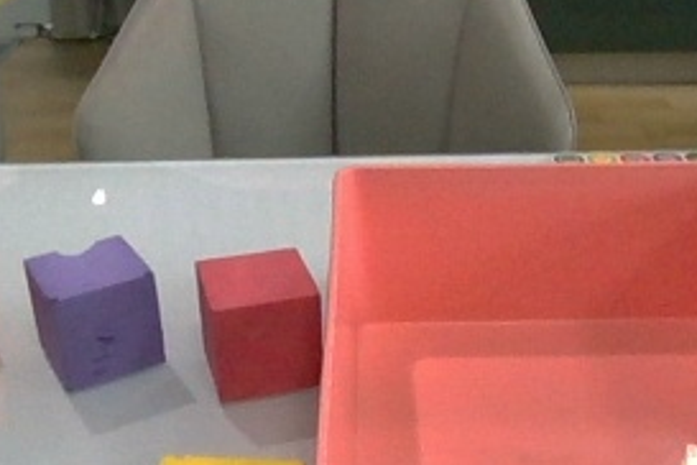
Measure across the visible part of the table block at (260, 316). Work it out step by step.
True span ~ 8.1 cm
Edges: (252, 253), (271, 394)
Span in pixels = sqrt((271 - 252)**2 + (394 - 253)**2) = 142 px
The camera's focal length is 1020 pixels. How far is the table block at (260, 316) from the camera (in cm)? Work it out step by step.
Distance = focal length * true span / span in pixels = 1020 * 8.1 / 142 = 58.2 cm
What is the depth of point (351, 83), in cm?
107.3
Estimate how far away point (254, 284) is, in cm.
56.1
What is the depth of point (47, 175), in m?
0.858
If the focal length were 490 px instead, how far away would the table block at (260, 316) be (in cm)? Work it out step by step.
Distance = focal length * true span / span in pixels = 490 * 8.1 / 142 = 28.0 cm
